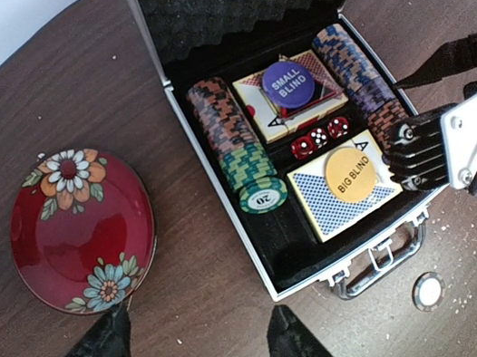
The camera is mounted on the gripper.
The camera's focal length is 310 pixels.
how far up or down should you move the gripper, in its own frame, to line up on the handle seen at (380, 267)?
Down 91 millimeters.
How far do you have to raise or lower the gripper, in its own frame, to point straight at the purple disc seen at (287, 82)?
Up 47 millimeters.
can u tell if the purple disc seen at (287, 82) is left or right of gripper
Right.
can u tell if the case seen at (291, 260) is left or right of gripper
Right.
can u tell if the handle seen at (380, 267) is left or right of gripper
Right.
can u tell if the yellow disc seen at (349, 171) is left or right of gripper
Right.
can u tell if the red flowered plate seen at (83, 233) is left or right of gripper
Left.
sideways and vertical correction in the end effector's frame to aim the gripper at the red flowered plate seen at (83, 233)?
Left 107 millimeters / down 85 millimeters.
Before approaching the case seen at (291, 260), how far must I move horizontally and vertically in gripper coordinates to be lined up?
Right 77 millimeters / down 83 millimeters.
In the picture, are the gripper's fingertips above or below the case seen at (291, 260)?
Below.
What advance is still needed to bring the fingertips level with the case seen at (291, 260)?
117 millimeters.
